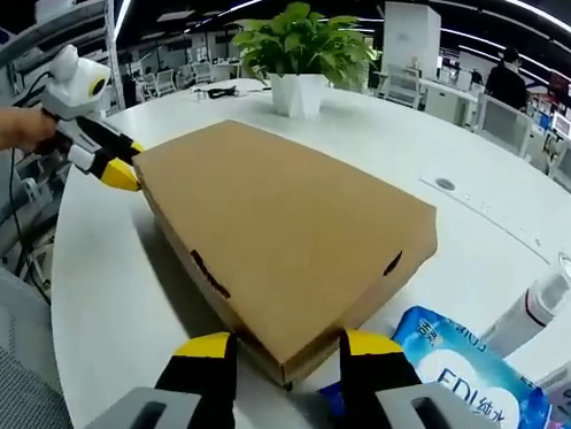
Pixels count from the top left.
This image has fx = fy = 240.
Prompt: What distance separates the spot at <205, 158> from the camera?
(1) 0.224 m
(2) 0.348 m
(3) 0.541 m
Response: (1) 0.224 m

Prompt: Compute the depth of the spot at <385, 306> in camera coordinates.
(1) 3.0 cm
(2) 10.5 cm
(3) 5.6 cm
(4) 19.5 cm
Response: (4) 19.5 cm

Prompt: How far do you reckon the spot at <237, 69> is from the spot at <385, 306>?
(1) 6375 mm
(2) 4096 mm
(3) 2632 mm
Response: (1) 6375 mm

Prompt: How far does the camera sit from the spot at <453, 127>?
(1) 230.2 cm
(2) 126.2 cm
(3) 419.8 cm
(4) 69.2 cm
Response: (4) 69.2 cm

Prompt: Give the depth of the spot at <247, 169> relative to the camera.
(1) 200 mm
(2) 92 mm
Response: (1) 200 mm

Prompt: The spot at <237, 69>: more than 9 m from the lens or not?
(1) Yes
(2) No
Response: (2) No

